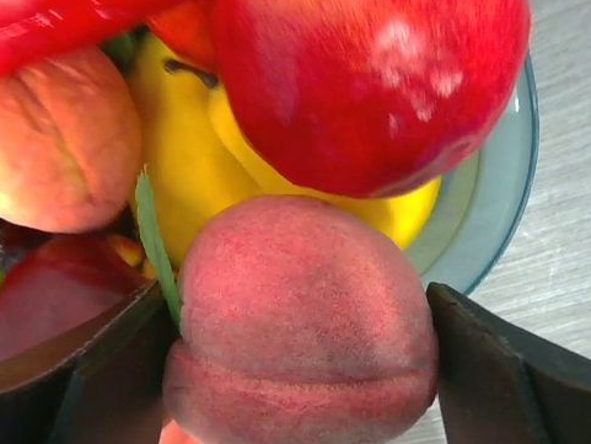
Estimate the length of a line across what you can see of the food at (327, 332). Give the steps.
Real size: about 6.0 cm
Endpoints: (182, 332), (434, 332)
Apparent size = 434 - 182 = 252 px
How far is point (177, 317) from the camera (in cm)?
12.2
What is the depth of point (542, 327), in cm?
23.8
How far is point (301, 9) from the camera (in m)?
0.090
